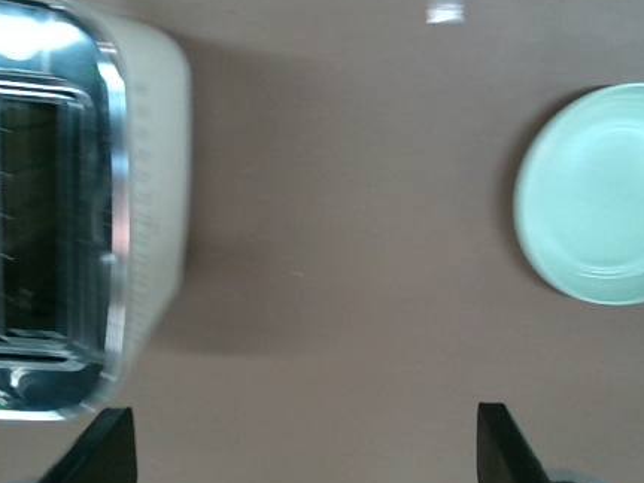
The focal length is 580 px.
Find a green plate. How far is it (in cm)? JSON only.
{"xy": [628, 194], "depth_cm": 52.0}
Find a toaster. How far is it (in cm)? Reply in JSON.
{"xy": [61, 97], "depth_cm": 30.4}
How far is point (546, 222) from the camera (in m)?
0.52
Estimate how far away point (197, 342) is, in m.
0.53
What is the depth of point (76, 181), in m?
0.31
